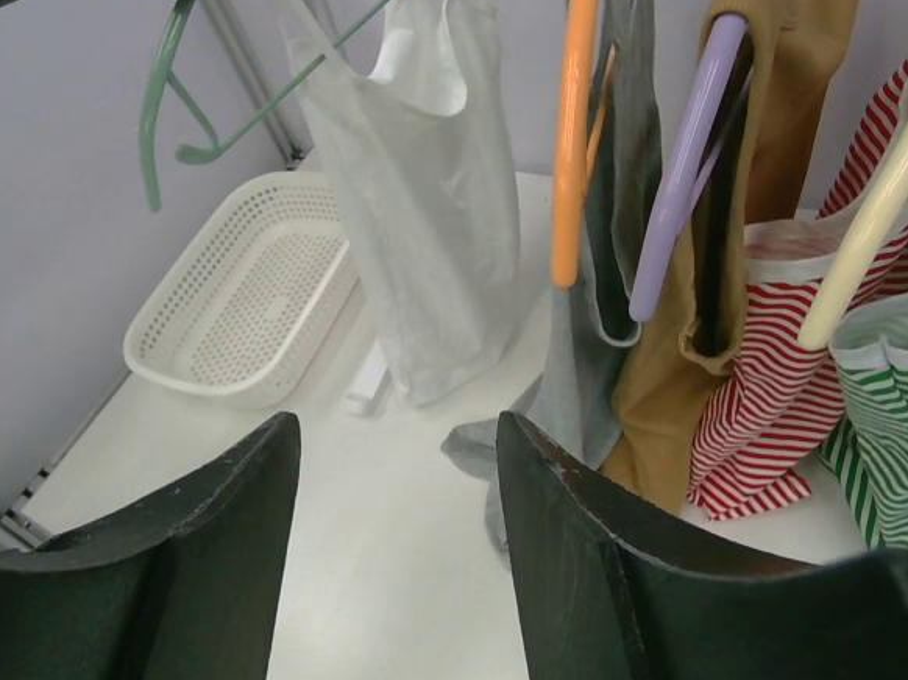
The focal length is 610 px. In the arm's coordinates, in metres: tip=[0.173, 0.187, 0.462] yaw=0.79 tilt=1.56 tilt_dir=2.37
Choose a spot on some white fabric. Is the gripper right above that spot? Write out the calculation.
White fabric: pixel (409, 134)
Spot straight below the gripper: below the image
Gap right in the image ≈ -0.032 m
Gap up in the image ≈ 0.336 m
Image right, in the arm's axes = (cos(yaw), sin(yaw)) = (cos(0.79), sin(0.79)) = (0.704, 0.710)
Image up, in the arm's axes = (-sin(yaw), cos(yaw)) = (-0.710, 0.704)
Move = gap right × image right + gap up × image up = -0.032 × (0.704, 0.710) + 0.336 × (-0.710, 0.704) = (-0.261, 0.214) m
Target = tip + move = (0.173, 0.187) + (-0.261, 0.214) = (-0.088, 0.401) m
Distance to move = √((-0.261)² + 0.214²) = 0.338 m
Lined up (within 0.02 m)? 0.338 ≥ 0.02, so no
